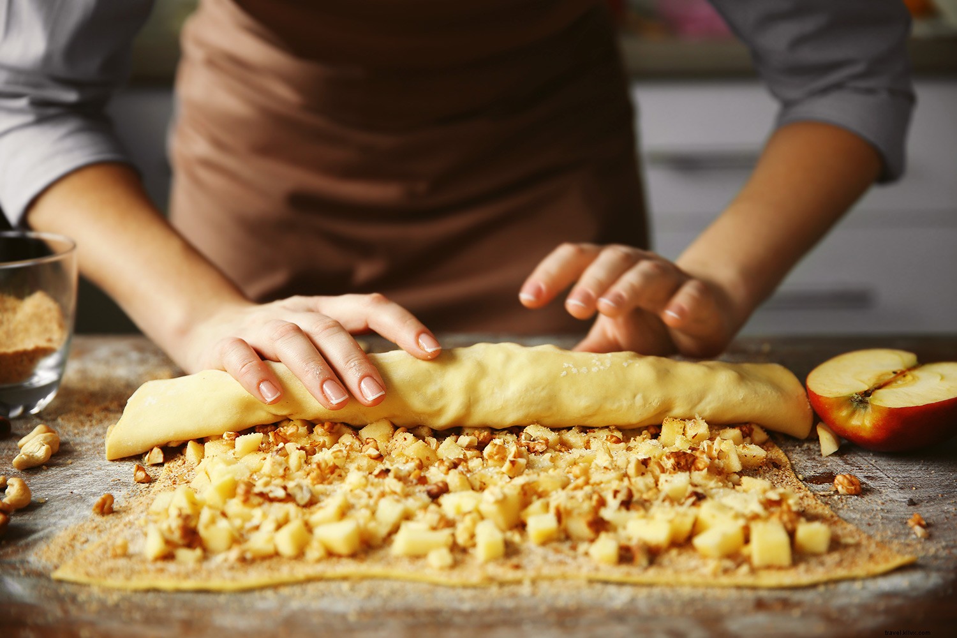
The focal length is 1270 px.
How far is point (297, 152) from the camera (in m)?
0.911
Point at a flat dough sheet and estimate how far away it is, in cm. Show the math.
Pixel: (508, 568)
Opposite edges: (53, 575), (903, 555)
Apparent span = √((903 - 53)² + (575 - 555)²) = 850 px
Actual span ≈ 37.8 cm
Depth = focal length · actual span / apparent span = 1270 · 37.8 / 850 = 56.5 cm
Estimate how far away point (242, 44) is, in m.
0.897
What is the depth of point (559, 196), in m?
0.934
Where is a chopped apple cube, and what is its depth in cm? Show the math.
Pixel: (419, 540)
Opposite edges: (392, 541), (451, 536)
Apparent span = √((451 - 392)² + (541 - 536)²) = 59 px
Actual span ≈ 2.6 cm
Depth = focal length · actual span / apparent span = 1270 · 2.6 / 59 = 56.0 cm
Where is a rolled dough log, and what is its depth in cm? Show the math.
Pixel: (480, 396)
Opposite edges: (126, 410), (800, 386)
Apparent span = √((800 - 126)² + (410 - 386)²) = 674 px
Actual span ≈ 36.2 cm
Depth = focal length · actual span / apparent span = 1270 · 36.2 / 674 = 68.2 cm
